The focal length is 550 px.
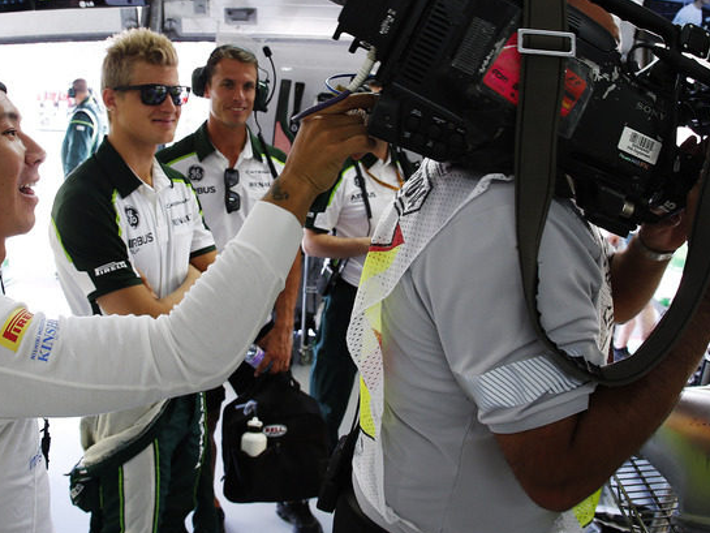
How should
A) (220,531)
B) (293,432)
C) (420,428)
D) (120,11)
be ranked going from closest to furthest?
(420,428)
(293,432)
(220,531)
(120,11)

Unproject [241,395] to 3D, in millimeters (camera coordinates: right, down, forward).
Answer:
(-471, 530, 2417)

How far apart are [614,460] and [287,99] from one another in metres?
5.08

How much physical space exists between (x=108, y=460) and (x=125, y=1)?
4427mm

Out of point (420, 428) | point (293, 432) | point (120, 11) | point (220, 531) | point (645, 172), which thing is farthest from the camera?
point (120, 11)

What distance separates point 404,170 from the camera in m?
2.72

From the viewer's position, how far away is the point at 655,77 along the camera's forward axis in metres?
0.82

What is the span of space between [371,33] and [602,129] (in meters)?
0.36

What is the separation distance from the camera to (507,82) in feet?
2.42

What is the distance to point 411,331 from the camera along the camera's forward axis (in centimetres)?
92

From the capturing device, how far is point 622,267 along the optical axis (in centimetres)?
124

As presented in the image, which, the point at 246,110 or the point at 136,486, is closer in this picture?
the point at 136,486

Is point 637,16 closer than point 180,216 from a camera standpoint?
Yes

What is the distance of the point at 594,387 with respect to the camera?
2.62ft

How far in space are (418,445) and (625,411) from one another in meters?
0.34

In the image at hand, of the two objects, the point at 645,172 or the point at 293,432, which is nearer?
the point at 645,172

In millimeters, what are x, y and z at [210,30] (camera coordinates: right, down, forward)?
(-1868, -3079, 6980)

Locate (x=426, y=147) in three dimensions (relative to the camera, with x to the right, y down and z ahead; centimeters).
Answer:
(10, -17, 77)

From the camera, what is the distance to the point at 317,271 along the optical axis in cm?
524

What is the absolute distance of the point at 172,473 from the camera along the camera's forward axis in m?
2.21

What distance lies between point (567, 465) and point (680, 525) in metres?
0.65

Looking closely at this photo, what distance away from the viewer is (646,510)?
1277 mm

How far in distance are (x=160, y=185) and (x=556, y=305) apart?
1.72 m
